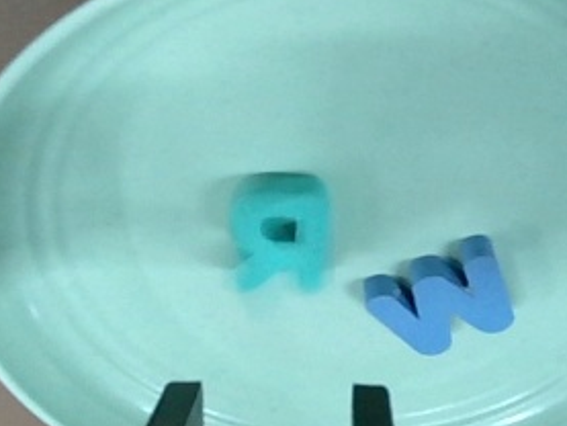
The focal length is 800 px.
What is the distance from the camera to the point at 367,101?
0.187 metres

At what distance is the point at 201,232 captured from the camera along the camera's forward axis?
215 mm

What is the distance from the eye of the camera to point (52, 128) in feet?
0.614

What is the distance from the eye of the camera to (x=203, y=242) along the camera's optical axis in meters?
0.218

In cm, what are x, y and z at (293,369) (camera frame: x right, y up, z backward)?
(0.3, -4.8, -25.0)

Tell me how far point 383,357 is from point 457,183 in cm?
6.8

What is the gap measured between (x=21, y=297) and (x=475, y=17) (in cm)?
13.7

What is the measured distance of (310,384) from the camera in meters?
0.254

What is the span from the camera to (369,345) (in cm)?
24.3

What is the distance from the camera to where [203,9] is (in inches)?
6.59

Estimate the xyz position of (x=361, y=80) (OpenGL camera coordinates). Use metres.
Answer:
(0.018, 0.031, -0.184)

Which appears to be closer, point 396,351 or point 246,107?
point 246,107

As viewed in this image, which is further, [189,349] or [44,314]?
[189,349]

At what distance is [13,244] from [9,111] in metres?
0.047

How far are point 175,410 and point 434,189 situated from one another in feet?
0.296

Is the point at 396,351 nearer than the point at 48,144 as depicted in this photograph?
No

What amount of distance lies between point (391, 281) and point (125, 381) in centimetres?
8.7

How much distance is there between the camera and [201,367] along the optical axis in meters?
0.249

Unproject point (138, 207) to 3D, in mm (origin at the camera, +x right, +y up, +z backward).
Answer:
(-38, 2, -210)

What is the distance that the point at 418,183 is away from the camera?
8.01 inches

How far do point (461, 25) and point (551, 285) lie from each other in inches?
3.50

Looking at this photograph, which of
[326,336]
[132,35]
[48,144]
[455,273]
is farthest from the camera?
[326,336]

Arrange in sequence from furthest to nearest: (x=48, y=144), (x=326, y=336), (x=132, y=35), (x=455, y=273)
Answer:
(x=326, y=336), (x=455, y=273), (x=48, y=144), (x=132, y=35)
